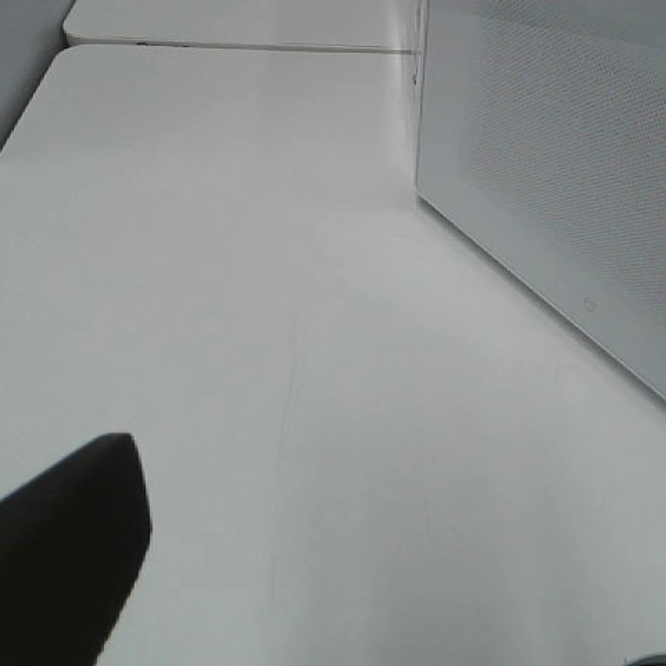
Relative to the gripper, where exactly is the microwave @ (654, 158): left/right, above/below, ahead/behind? Reply in plain English. Measured from the fingertips in the gripper frame, the microwave lies 121 mm right, 17 mm up and 249 mm forward.
